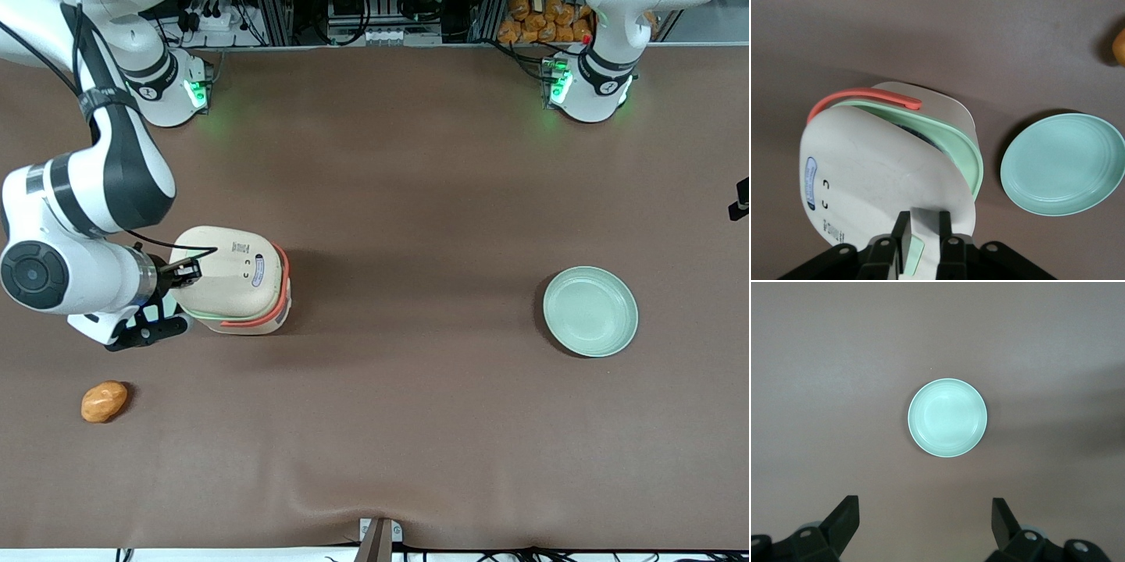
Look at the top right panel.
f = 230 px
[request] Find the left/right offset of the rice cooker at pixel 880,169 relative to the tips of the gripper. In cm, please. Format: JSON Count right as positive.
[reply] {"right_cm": -3.6}
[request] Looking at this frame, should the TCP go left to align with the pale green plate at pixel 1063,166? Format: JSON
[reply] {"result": false}
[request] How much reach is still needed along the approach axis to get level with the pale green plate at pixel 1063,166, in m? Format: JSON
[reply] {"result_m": 0.235}
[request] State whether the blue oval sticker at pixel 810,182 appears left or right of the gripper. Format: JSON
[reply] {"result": "left"}
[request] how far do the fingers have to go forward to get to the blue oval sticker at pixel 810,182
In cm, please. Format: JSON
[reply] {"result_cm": 5.5}
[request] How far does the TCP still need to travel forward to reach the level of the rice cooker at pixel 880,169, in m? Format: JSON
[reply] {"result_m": 0.019}
